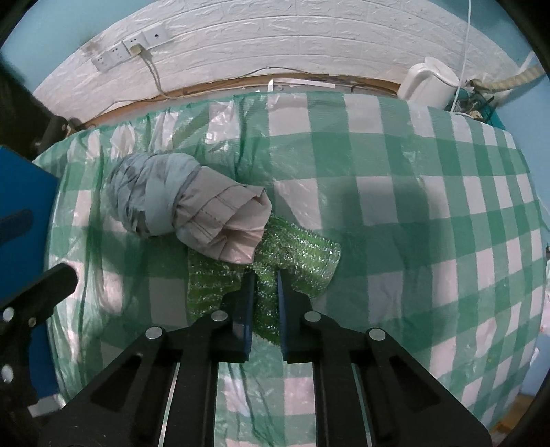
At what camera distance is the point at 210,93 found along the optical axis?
0.65 meters

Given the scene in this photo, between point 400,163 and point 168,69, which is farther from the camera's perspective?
point 168,69

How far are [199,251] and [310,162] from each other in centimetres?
9.4

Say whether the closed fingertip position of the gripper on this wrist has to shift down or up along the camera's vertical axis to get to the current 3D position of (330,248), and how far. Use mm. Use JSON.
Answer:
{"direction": "up", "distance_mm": 20}

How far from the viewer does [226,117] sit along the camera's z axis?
143mm

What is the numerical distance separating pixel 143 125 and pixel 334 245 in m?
0.18

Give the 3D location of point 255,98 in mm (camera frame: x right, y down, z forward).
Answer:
(-7, -94, 141)

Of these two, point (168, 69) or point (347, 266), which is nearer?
point (347, 266)

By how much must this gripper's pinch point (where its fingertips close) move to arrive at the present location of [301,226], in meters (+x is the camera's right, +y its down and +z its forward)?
(0.022, -0.034, 0.006)

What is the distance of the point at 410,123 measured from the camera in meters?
0.13

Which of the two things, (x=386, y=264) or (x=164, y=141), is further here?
(x=164, y=141)

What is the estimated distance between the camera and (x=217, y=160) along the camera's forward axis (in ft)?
0.48

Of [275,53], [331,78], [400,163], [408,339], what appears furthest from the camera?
[331,78]

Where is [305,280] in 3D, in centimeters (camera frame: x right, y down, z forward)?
(2.4, 3.6, 12.7)

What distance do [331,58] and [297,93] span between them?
59.0 centimetres

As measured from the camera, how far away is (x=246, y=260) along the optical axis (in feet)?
0.40

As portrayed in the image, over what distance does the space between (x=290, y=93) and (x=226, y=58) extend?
0.60 meters

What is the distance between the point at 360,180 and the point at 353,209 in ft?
0.07

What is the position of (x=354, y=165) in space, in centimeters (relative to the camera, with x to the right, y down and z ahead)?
(6.3, -4.1, 13.9)

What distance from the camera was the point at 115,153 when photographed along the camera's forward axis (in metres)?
0.15

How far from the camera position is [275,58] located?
0.53 meters

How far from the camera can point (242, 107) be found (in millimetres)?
142

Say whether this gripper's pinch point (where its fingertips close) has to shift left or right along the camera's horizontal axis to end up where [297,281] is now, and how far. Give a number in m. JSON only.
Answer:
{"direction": "right", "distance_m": 0.018}

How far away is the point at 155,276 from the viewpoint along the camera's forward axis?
137 mm

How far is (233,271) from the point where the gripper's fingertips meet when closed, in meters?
0.02

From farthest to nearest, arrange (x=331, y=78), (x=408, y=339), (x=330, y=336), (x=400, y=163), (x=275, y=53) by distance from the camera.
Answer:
1. (x=331, y=78)
2. (x=275, y=53)
3. (x=400, y=163)
4. (x=408, y=339)
5. (x=330, y=336)

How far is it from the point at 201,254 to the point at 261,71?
0.70 metres
